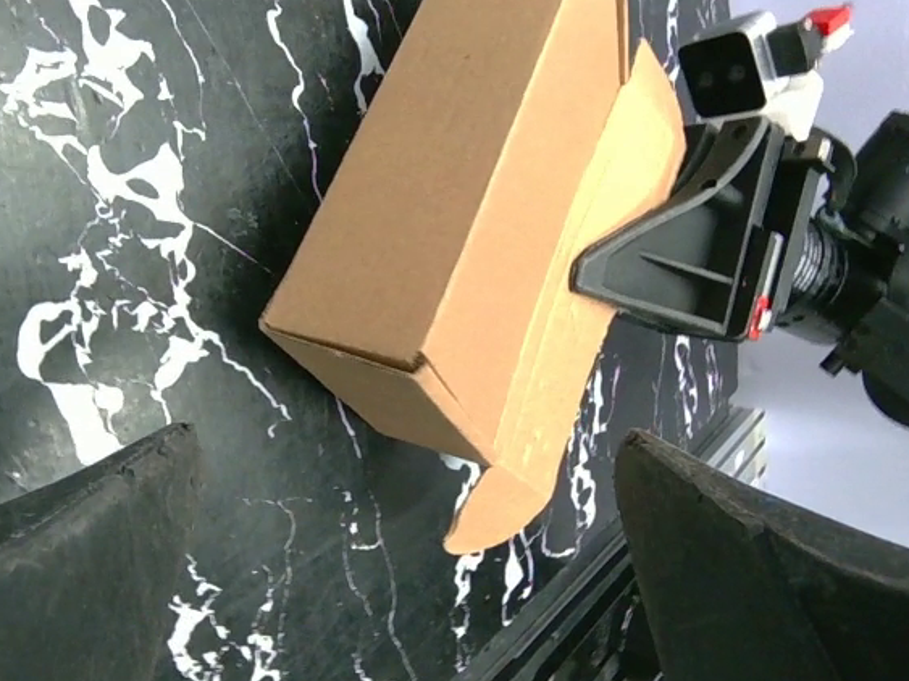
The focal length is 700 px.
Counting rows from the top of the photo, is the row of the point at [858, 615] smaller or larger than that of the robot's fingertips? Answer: larger
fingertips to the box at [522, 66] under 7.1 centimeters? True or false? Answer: false
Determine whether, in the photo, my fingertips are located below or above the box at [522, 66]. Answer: below
